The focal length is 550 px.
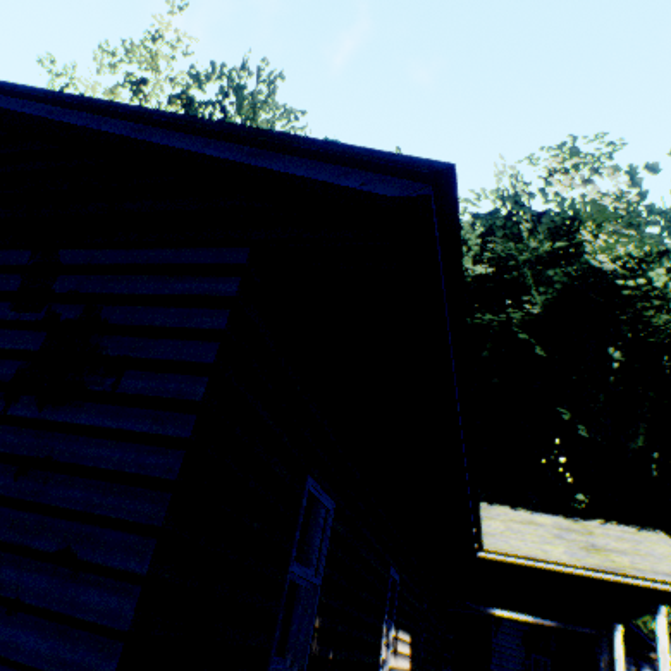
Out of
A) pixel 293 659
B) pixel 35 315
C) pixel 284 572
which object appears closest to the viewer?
pixel 35 315

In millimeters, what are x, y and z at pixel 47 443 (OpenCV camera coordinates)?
(-1736, 636, 3185)

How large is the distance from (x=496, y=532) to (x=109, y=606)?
38.3 ft

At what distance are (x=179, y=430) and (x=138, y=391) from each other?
417mm

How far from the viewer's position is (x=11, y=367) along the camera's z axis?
3.56 m

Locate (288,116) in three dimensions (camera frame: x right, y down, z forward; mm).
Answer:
(-2044, -9089, 22284)

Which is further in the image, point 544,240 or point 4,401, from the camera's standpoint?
point 544,240

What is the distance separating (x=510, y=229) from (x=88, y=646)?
19.8 meters

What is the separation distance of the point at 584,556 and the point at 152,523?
10.9 metres

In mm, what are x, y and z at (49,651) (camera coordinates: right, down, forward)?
(-1382, 1505, 2582)

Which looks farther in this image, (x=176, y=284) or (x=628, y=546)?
(x=628, y=546)

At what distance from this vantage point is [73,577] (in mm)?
2738

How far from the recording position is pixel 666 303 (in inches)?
645

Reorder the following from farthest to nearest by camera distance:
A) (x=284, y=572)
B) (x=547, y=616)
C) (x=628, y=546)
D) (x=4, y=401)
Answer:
(x=547, y=616), (x=628, y=546), (x=284, y=572), (x=4, y=401)

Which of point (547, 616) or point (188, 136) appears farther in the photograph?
point (547, 616)

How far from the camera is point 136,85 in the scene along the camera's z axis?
22.7 metres

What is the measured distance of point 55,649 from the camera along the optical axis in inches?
102

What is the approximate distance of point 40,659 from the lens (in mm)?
2570

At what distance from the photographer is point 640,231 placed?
19.3m

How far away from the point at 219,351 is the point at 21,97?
9.90 ft

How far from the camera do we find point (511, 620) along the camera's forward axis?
23.3 meters

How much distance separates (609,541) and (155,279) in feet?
43.4

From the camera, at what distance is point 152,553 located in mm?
2713
